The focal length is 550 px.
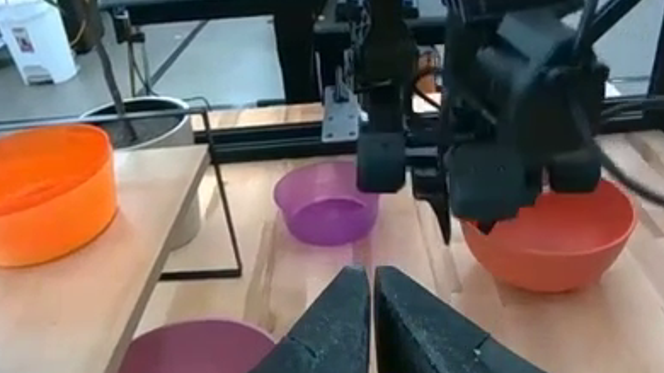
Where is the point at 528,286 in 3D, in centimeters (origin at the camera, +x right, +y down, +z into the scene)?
(16.7, 8.6, 47.1)

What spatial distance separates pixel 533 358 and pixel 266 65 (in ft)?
10.539

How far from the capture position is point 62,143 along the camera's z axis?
0.415 meters

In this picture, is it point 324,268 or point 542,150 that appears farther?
point 324,268

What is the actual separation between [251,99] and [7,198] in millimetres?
2698

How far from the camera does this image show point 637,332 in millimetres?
444

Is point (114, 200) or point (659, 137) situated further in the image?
point (659, 137)

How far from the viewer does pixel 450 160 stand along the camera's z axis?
15.85 inches

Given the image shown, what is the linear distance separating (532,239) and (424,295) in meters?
0.487

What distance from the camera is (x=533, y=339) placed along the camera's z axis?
44.9cm

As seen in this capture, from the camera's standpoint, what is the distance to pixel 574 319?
1.518ft

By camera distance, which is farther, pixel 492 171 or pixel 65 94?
pixel 65 94

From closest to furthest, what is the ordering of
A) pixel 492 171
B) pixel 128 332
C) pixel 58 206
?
pixel 128 332 → pixel 58 206 → pixel 492 171

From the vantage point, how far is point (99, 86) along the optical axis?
3.582 metres

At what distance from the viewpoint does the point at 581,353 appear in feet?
1.421

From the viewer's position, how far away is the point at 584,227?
0.520m

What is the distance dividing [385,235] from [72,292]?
1.103ft

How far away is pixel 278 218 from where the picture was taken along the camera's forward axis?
0.635 m

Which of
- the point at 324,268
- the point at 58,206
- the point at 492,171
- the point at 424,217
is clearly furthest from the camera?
the point at 424,217

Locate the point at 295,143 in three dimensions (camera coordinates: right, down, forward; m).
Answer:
(-0.050, -0.057, 0.747)

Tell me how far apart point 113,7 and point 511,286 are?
0.959 m

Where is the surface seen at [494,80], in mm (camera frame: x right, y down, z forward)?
(95, -62, 327)

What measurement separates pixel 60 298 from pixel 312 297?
0.800 feet
